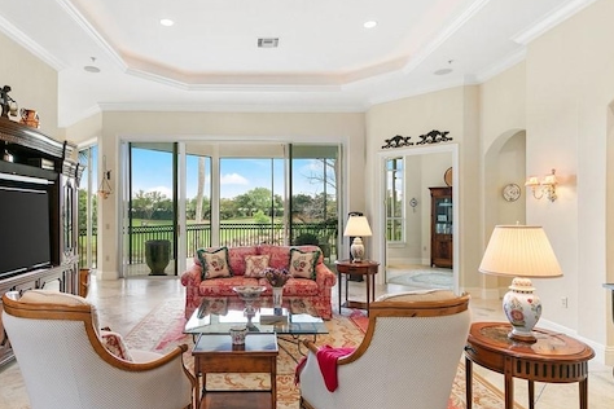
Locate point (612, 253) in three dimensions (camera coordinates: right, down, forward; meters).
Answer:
(2.61, 0.42, 3.71)

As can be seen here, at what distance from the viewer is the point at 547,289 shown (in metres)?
4.38

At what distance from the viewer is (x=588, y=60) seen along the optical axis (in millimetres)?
3867

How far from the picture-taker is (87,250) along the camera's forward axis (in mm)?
7701

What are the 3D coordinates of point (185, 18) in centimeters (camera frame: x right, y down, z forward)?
(-134, -205, 418)

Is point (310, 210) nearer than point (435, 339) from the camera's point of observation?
No

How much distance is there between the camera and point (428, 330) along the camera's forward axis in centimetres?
183

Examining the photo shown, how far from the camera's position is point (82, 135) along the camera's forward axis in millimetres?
7307

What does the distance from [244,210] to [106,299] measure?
2980 millimetres

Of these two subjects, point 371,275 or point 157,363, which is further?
point 371,275

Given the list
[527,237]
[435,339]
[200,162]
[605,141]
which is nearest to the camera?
[435,339]

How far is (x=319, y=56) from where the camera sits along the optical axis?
218 inches

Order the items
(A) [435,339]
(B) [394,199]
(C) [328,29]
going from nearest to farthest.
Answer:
1. (A) [435,339]
2. (C) [328,29]
3. (B) [394,199]

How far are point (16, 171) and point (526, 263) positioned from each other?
4.13m

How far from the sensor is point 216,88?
614cm

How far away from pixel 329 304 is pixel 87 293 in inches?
142

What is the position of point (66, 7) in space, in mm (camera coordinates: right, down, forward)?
(-2312, -1899, 3526)

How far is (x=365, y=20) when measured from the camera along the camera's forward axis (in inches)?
177

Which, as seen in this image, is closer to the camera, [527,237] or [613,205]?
[527,237]

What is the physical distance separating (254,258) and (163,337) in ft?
5.11

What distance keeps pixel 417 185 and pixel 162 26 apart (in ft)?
23.6

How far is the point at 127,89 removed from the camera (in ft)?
19.9

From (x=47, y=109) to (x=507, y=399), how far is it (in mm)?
5484
